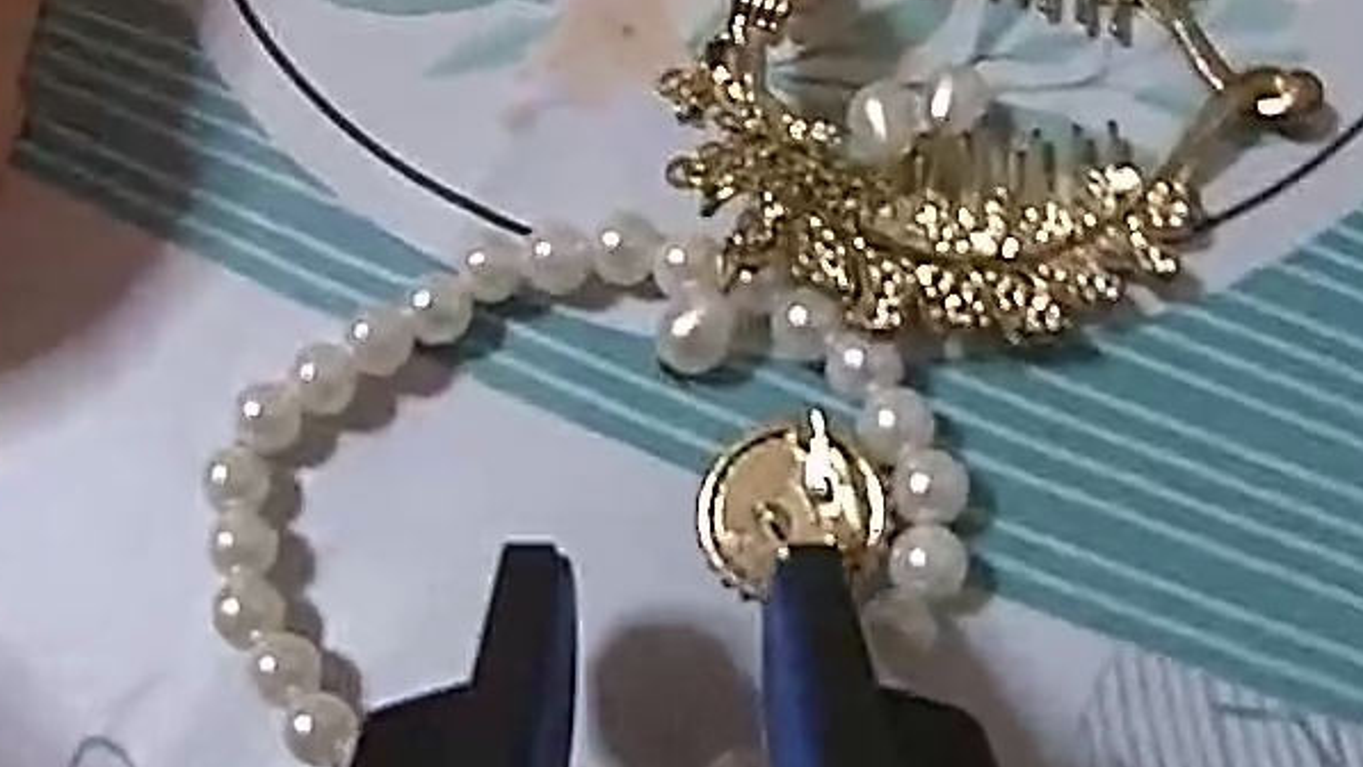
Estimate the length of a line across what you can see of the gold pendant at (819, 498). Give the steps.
True size ~ 2.0 cm
Edges: (697, 512), (887, 491)
Size in the image = sqrt((887 - 697)**2 + (512 - 491)**2) = 191 px
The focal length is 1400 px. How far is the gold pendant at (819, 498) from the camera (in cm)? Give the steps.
Depth = focal length * true size / size in the image = 1400 * 2.0 / 191 = 14.7 cm
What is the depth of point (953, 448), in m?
0.142
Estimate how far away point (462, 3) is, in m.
0.172
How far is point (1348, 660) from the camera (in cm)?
12.8
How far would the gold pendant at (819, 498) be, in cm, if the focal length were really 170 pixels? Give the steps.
Depth = focal length * true size / size in the image = 170 * 2.0 / 191 = 1.8 cm
